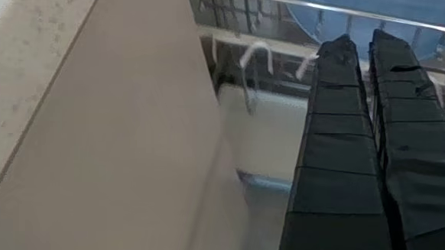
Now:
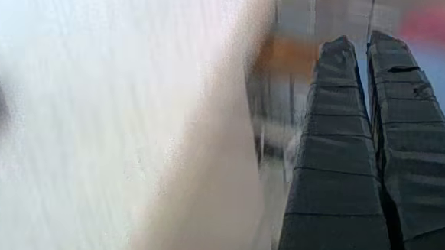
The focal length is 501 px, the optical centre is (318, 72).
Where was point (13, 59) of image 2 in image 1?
out of view
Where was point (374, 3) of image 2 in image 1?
out of view
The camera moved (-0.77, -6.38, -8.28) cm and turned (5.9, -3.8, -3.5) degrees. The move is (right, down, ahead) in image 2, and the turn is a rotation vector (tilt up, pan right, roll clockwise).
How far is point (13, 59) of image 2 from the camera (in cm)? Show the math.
In image 1: out of view, so can't triangulate
Estimated depth ≈ 28.6 cm
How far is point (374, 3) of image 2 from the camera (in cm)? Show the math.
In image 1: out of view, so can't triangulate
Estimated depth ≈ 83.4 cm
